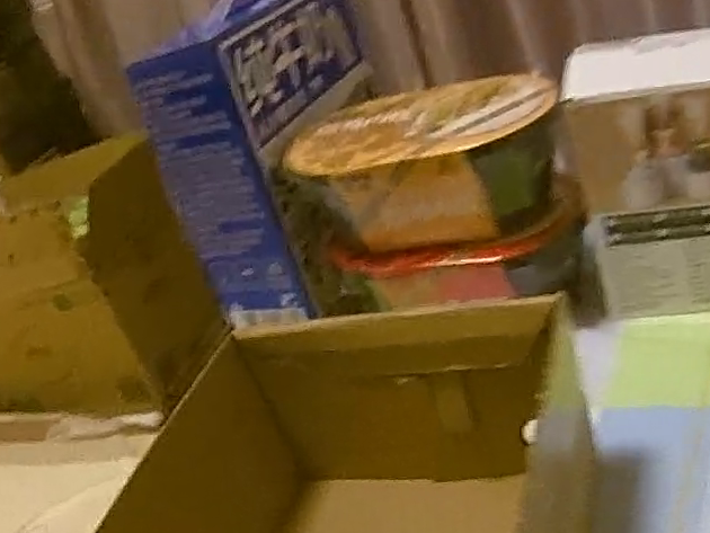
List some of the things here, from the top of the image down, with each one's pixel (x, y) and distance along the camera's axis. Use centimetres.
- instant noodle bowl: [447, 165]; 55.1 cm
- instant noodle bowl: [544, 259]; 60.8 cm

